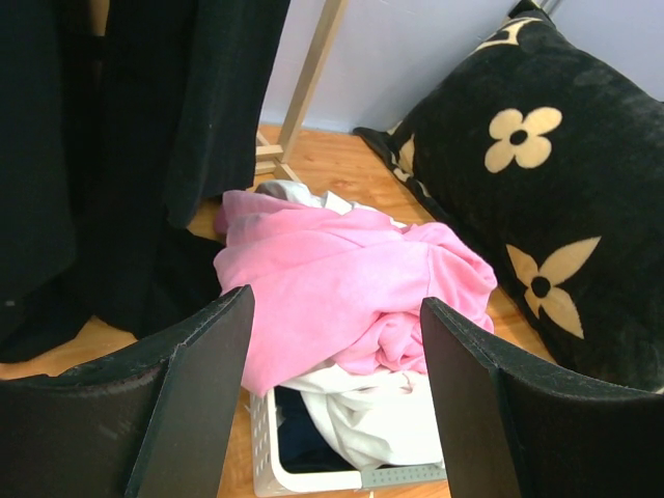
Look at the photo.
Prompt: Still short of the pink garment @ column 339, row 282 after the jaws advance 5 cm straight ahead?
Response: yes

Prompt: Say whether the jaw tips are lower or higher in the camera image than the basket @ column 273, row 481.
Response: higher

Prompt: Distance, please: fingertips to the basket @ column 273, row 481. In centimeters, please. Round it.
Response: about 19 cm

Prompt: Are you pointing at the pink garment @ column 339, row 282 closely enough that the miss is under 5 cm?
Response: no

